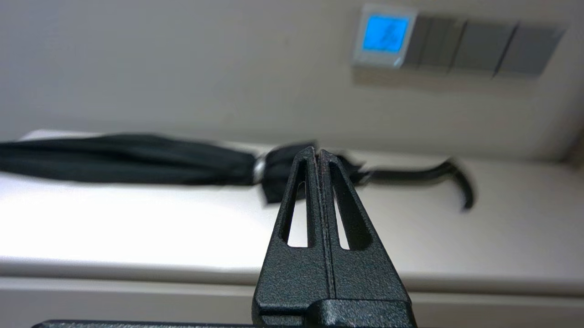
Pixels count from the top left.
Operator: Say whether point (x=431, y=212) is located less than 900 mm from the camera that shot this.
Robot: yes
Operator: What's the camera's distance to point (x=514, y=229)?
Robot: about 448 mm
Operator: Tell me: point (x=314, y=264) or point (x=537, y=279), which is nearer the camera?
Robot: point (x=314, y=264)
Operator: Give the depth of point (x=373, y=81) relative to the camera.
Robot: about 529 mm
